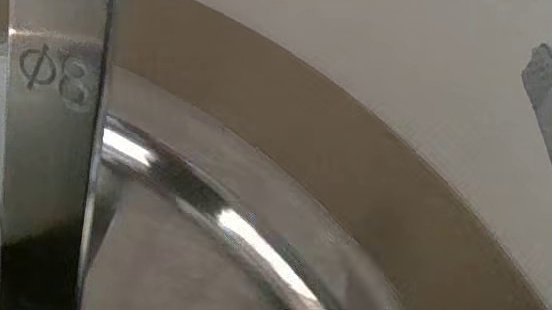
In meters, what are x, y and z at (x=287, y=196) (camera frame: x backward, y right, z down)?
(-0.142, 0.002, 0.009)

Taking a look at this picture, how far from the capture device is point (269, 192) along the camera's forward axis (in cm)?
14.2

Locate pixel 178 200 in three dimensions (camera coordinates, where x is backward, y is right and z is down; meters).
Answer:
(-0.141, -0.021, 0.010)

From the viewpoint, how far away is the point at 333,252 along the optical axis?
0.139 metres

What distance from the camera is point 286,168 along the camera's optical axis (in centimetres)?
15.0

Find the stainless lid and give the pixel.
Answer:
[204, 292]

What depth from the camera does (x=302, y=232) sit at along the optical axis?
140 mm

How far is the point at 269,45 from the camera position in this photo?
16.6 centimetres

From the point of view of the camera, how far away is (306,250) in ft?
0.453

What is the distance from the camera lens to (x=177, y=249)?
0.457 ft

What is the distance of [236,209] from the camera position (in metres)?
0.138
